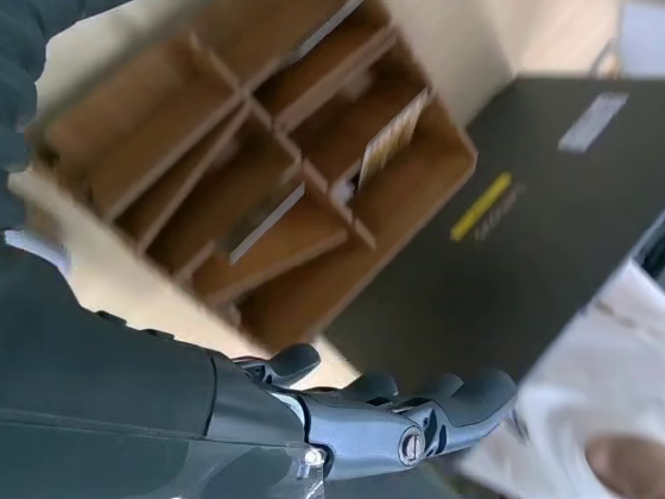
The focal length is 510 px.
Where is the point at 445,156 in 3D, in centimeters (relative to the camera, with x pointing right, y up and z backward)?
(8.4, 6.9, -37.2)

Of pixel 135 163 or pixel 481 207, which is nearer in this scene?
pixel 135 163

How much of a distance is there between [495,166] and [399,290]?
0.496 ft

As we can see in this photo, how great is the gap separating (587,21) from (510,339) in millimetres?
464

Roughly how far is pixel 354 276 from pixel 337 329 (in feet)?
0.402

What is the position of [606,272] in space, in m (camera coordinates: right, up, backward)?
(0.185, -0.016, -0.330)

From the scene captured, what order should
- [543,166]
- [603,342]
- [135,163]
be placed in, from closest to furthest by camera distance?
[135,163], [543,166], [603,342]

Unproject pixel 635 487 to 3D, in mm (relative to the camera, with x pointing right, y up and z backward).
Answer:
(483, -380, -768)

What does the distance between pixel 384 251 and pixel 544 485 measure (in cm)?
82.1

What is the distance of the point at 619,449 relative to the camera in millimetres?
832

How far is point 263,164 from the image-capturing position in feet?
1.076

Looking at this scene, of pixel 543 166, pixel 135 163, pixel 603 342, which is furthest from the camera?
pixel 603 342

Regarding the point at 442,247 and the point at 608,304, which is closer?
the point at 442,247

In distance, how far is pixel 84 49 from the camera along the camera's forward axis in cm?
30.5

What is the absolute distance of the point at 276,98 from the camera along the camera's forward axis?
12.33 inches

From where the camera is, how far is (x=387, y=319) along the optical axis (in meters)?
0.429

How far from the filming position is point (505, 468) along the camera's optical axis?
3.236 ft

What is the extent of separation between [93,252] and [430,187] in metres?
0.245

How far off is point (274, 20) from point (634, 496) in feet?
2.830

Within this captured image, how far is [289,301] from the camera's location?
0.354 metres

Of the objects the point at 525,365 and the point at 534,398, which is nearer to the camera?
the point at 525,365

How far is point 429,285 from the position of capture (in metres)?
0.425

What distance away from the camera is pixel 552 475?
0.919 m
